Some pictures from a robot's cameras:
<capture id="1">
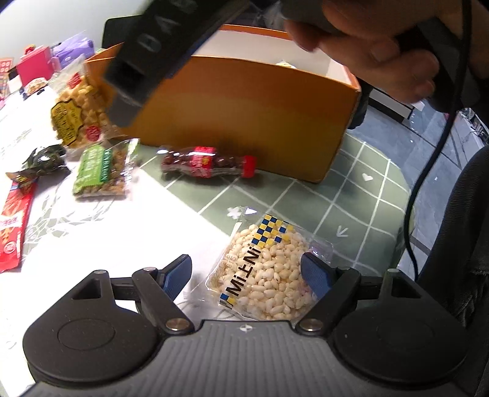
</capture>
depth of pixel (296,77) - 155 millimetres
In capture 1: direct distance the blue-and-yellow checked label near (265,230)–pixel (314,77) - 123 millimetres
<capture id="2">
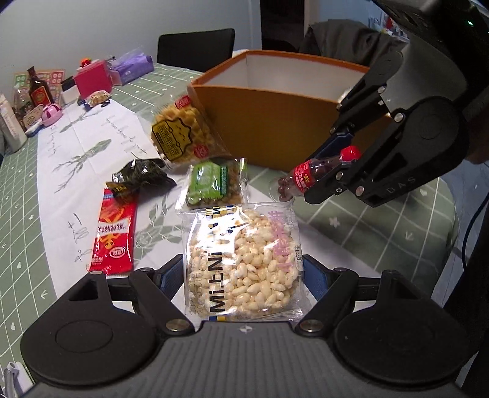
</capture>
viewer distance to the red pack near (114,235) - 243 millimetres
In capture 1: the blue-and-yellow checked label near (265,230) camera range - 157 millimetres
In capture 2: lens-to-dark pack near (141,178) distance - 282 millimetres
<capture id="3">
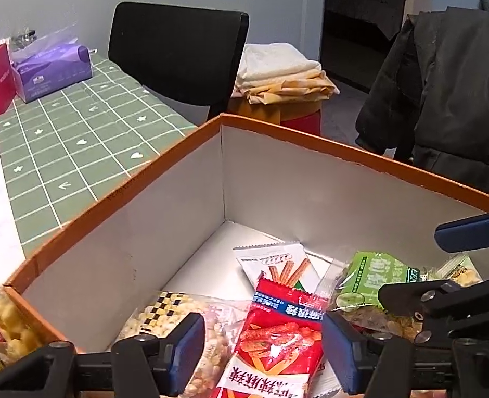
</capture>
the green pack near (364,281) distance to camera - 234 millimetres
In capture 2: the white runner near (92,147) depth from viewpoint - 399 millimetres
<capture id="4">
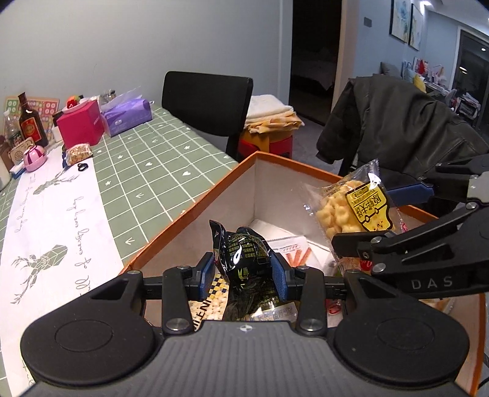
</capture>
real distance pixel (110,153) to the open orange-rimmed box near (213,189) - 447 millimetres
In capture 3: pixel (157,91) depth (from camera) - 814 millimetres
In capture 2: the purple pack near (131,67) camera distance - 641 millimetres
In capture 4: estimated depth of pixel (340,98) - 650 millimetres
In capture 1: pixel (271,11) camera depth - 591 millimetres
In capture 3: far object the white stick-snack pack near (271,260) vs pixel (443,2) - pixel (443,2)
